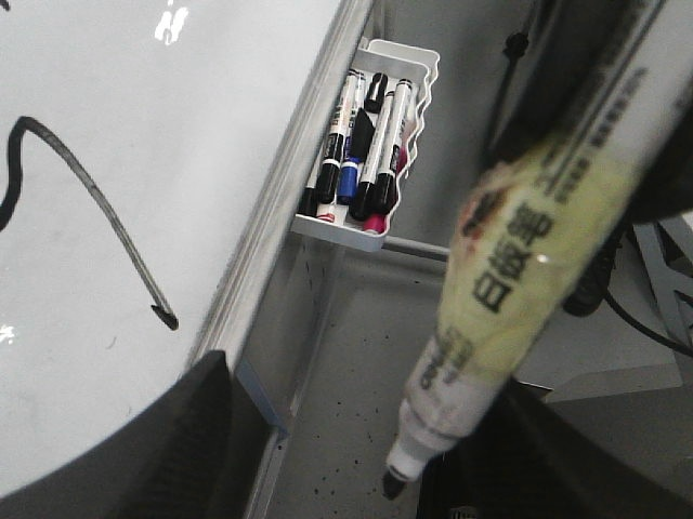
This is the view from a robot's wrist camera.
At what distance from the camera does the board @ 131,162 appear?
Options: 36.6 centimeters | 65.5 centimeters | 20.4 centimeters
20.4 centimeters
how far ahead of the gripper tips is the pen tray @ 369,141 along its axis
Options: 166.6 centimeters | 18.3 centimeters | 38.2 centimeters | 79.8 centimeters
38.2 centimeters
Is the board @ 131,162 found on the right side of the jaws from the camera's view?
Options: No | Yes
No
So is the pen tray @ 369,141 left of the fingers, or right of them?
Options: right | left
right
